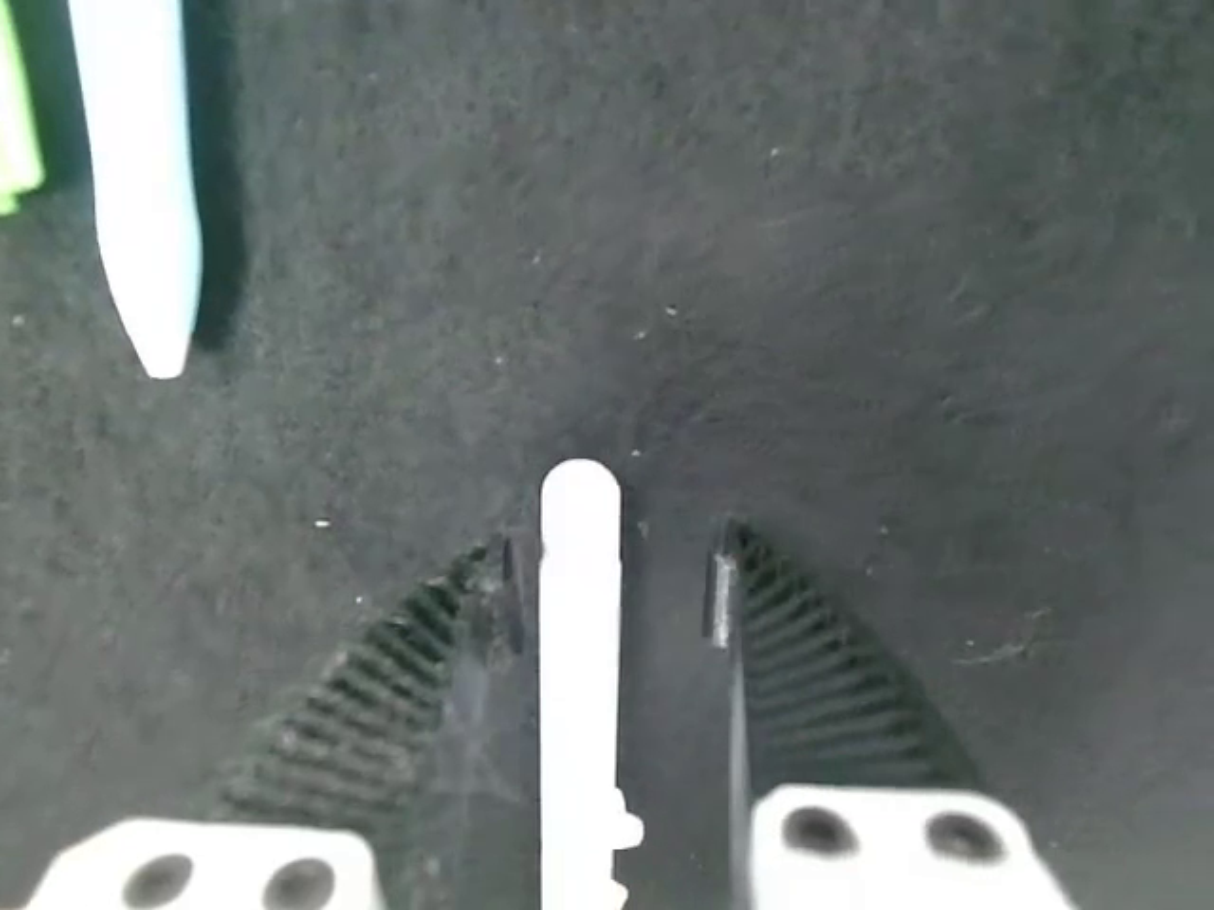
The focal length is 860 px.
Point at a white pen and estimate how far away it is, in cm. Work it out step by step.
Location: (133, 38)
Edges: (95, 192), (191, 180)
Size in the image = sqrt((191 - 95)^2 + (192 - 180)^2) = 97 px
Actual size ≈ 1.2 cm
Distance = focal length * actual size / size in the image = 860 * 1.2 / 97 = 10.6 cm
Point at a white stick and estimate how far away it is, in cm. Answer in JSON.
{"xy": [583, 545], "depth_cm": 13.3}
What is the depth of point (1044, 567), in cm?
14.3
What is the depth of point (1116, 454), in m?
0.136
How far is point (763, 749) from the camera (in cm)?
8.7
